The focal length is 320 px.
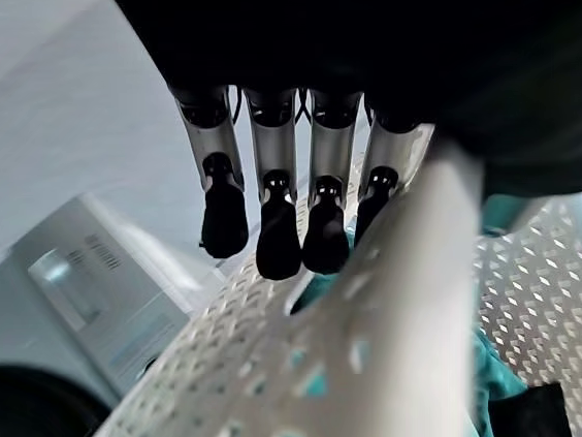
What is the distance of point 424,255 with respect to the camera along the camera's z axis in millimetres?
75

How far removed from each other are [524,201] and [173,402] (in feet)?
0.48

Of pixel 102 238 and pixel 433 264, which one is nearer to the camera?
pixel 433 264

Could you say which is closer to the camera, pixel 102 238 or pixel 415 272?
pixel 415 272

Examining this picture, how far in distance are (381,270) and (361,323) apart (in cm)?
1.4

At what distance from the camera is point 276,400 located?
6.2cm

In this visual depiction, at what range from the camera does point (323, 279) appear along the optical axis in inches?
6.66

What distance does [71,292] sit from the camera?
1.406 feet

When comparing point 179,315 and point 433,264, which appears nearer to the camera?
point 433,264

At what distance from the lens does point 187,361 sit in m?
0.15

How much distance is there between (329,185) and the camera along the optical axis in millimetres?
125

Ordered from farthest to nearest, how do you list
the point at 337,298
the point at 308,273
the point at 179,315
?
the point at 179,315 → the point at 308,273 → the point at 337,298

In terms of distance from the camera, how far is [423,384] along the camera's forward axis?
0.197 feet

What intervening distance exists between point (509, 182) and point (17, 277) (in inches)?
21.90

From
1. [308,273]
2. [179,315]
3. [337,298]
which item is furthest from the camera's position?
[179,315]

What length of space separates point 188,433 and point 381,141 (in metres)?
0.11

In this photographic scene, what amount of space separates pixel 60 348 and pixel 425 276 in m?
0.48

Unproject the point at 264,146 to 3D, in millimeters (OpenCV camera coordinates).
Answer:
(-10, -28, 129)

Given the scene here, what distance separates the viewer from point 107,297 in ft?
1.39

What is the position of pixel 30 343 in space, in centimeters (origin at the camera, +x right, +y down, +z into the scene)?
(-32.2, 15.6, 41.4)

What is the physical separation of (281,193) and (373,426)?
0.294 feet

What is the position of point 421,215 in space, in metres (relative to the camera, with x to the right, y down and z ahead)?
(0.025, -0.001, 0.062)

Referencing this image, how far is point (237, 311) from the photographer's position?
0.17 m
